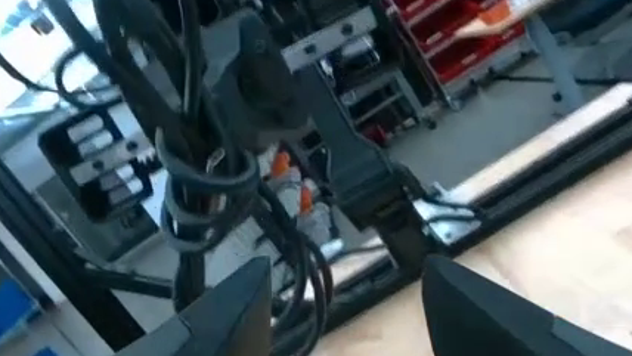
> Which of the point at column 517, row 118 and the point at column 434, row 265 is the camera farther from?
The point at column 517, row 118
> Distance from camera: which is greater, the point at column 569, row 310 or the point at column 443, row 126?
The point at column 443, row 126
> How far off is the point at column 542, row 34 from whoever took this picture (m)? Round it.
Approx. 2.4 meters
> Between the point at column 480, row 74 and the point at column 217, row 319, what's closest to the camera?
The point at column 217, row 319
